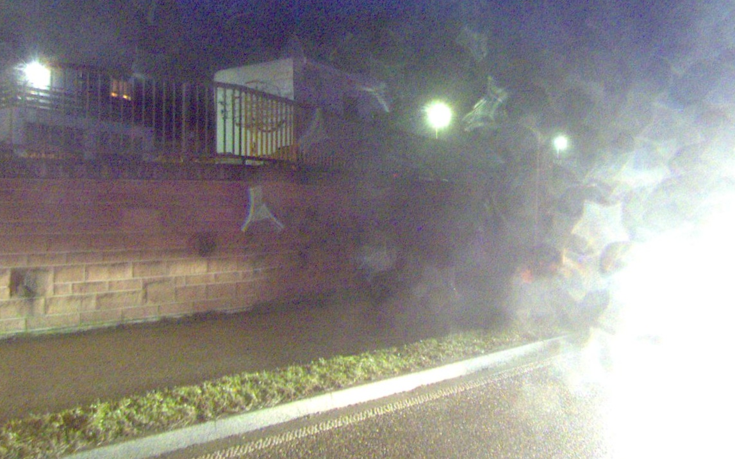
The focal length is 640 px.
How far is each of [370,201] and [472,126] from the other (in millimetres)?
51219

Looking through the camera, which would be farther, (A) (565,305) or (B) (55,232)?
(A) (565,305)

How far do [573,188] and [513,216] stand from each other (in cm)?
1223

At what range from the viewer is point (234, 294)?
7.79 m

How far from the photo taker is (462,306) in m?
8.70

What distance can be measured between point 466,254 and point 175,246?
10.1m

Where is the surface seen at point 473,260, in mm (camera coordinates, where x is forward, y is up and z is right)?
(16619, -761, 2670)

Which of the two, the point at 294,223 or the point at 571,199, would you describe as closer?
the point at 294,223

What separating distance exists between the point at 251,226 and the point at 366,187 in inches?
144

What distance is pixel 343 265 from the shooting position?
1030 centimetres

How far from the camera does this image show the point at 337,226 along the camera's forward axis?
33.1ft

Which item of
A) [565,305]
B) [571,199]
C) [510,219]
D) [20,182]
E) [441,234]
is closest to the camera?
[20,182]

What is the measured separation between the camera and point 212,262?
7548mm

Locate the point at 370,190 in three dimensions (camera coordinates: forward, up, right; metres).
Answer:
(11.48, 0.68, 0.03)

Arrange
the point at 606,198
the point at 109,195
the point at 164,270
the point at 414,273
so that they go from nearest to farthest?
the point at 109,195, the point at 164,270, the point at 414,273, the point at 606,198

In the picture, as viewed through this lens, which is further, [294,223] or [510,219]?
[510,219]

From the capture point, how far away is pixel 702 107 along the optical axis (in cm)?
2625

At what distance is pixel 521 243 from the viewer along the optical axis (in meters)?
21.6

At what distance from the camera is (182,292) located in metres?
7.30

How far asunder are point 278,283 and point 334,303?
799mm

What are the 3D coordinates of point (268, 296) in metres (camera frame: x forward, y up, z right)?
(8.31, -0.85, -1.31)

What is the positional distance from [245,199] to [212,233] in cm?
64

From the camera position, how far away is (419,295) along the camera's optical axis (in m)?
9.48
